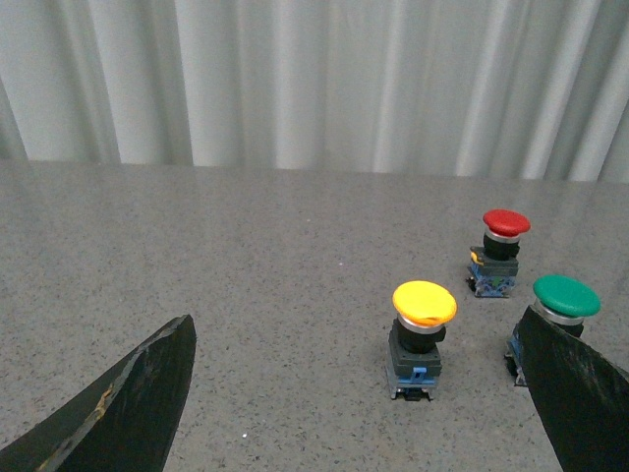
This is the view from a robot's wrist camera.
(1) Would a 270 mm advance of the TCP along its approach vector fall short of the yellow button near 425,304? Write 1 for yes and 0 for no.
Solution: 0
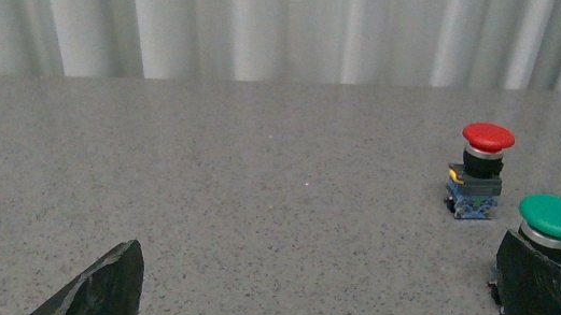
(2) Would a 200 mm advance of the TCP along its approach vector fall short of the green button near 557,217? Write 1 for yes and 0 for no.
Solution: 0
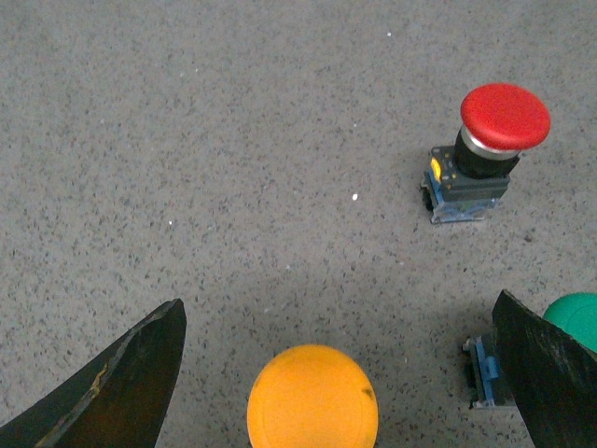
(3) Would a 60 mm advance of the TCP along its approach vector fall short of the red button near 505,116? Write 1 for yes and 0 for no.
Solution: 1
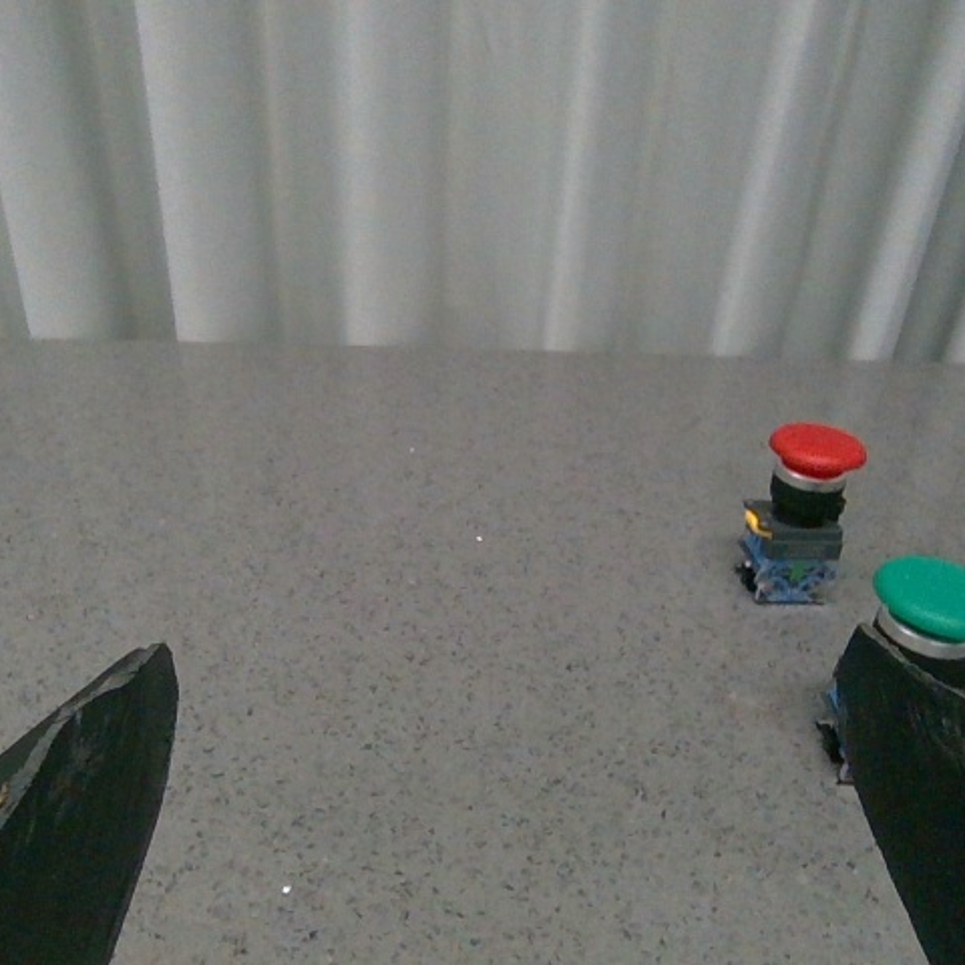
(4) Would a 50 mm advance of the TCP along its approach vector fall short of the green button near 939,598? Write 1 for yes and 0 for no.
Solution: 1
